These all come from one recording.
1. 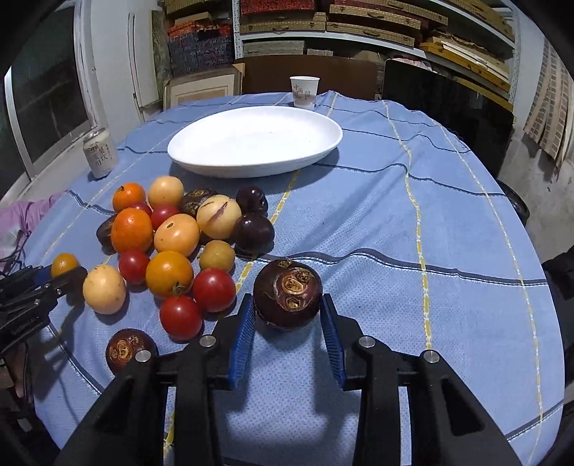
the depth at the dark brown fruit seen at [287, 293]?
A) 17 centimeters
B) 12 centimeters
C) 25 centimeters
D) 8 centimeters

B)

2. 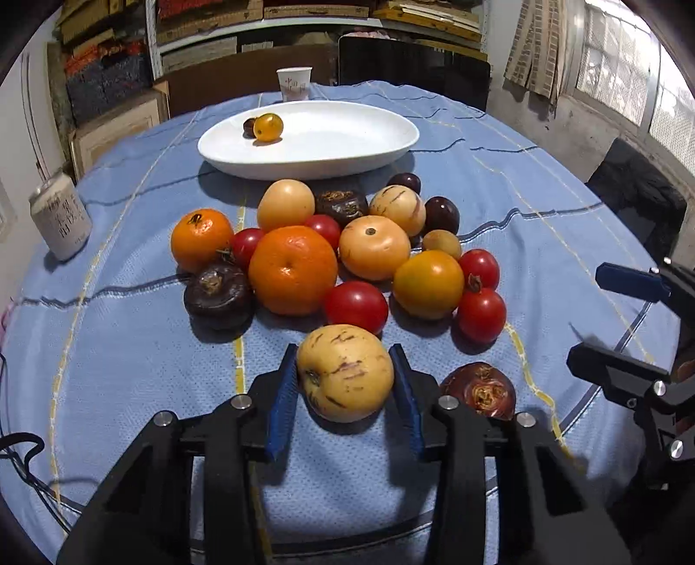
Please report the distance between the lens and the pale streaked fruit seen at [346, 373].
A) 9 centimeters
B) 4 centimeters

A)

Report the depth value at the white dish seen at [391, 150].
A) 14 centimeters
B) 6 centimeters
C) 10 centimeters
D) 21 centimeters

D)

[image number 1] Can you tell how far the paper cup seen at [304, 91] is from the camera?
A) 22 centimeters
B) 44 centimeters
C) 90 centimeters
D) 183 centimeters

B)

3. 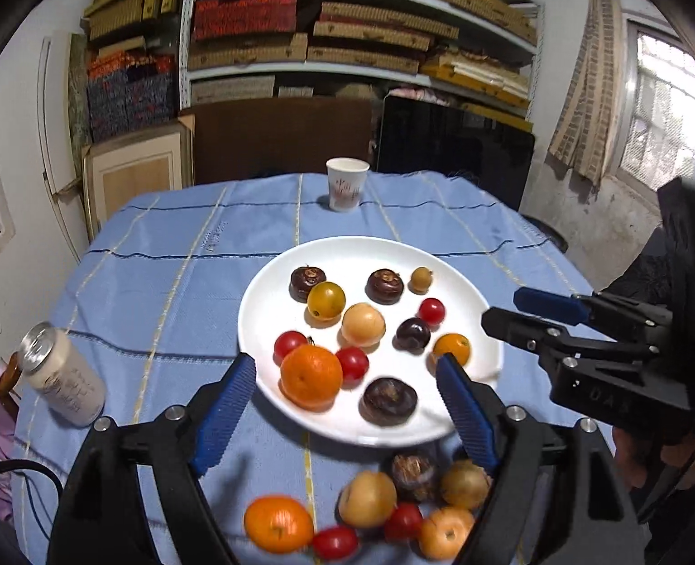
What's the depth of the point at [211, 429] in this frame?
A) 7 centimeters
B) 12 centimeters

A)

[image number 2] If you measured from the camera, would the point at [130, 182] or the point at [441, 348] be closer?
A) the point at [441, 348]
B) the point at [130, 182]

A)

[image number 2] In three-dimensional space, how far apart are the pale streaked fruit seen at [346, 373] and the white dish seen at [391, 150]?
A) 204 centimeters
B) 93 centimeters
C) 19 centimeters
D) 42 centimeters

C)

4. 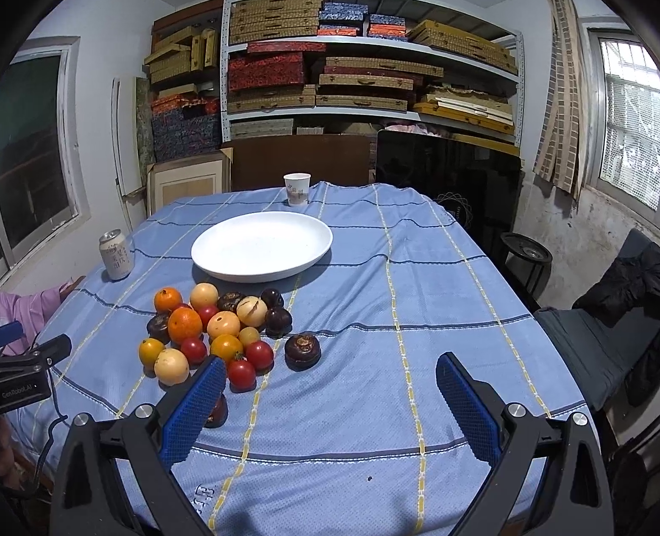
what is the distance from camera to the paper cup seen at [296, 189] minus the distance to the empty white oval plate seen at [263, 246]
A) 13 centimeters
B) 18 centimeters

B)

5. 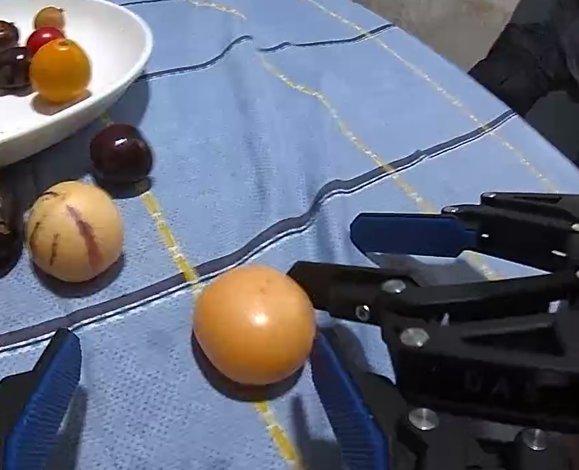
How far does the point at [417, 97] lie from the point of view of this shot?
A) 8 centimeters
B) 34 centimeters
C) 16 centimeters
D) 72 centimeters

B)

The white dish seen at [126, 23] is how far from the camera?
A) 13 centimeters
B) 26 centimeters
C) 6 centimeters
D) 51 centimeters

B)

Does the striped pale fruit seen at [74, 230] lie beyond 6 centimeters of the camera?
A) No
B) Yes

B)

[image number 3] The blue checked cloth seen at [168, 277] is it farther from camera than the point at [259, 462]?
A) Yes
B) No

A)

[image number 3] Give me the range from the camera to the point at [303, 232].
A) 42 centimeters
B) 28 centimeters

A)

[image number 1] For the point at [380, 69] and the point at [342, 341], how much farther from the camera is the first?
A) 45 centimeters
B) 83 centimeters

B)

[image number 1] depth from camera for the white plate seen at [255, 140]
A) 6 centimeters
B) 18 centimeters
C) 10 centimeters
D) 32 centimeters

D)

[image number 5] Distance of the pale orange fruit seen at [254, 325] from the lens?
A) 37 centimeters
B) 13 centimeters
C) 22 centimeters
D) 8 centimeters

B)

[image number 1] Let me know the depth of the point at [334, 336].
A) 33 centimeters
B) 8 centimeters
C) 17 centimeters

B)

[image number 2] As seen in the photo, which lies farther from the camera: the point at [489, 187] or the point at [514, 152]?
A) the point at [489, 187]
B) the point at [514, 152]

B)

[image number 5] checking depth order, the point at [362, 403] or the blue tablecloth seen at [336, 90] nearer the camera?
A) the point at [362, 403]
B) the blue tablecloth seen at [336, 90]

A)

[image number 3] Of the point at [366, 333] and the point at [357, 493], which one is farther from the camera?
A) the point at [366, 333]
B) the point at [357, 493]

A)

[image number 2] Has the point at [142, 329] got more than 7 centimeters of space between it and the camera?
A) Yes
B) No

A)

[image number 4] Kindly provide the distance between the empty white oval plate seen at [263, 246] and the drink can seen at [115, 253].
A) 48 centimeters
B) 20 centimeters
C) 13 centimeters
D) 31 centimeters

D)

